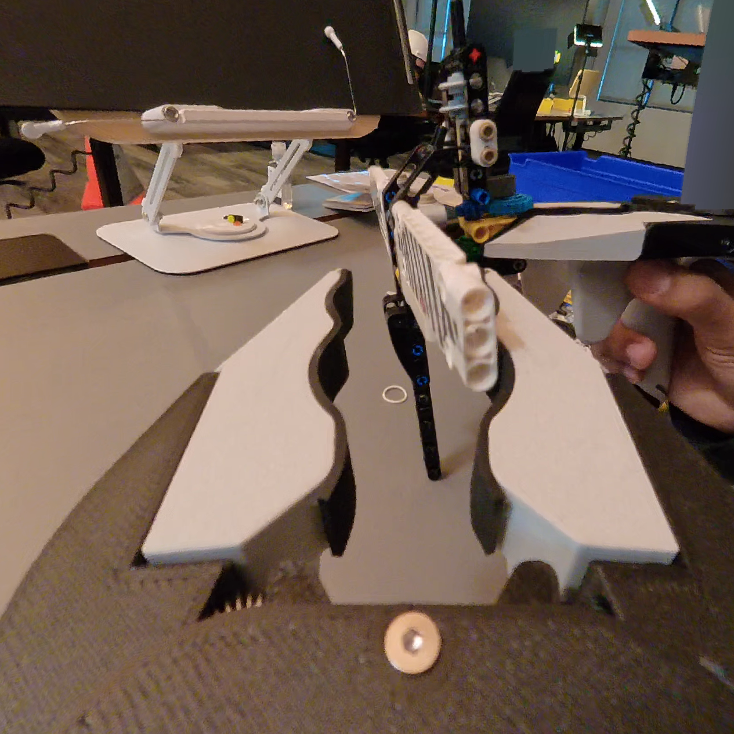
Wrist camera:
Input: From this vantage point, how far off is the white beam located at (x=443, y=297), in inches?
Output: 4.0 in
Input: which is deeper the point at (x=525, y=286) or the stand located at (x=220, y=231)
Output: The stand located at (x=220, y=231)
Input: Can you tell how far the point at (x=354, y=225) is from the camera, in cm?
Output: 61.6 cm
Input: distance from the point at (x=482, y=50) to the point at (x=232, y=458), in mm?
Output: 156 mm
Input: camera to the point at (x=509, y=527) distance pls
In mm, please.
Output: 72 mm
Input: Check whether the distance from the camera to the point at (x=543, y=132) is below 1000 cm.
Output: Yep
